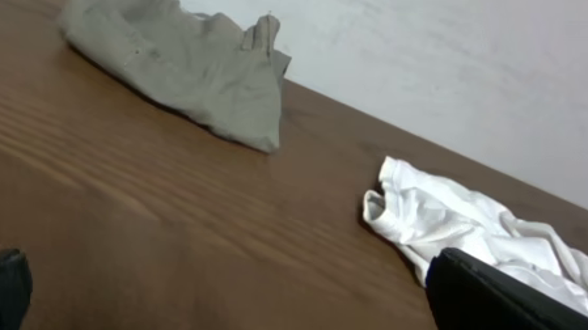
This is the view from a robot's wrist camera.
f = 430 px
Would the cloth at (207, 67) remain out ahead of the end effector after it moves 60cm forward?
No.
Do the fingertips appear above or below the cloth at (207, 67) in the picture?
Below.
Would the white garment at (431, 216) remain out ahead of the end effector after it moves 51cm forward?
No.
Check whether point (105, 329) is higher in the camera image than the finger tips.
No.
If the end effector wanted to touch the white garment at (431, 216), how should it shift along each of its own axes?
Right 194mm / down 192mm / forward 259mm.
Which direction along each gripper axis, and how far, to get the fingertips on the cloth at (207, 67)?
Left 27mm / down 78mm / forward 370mm.
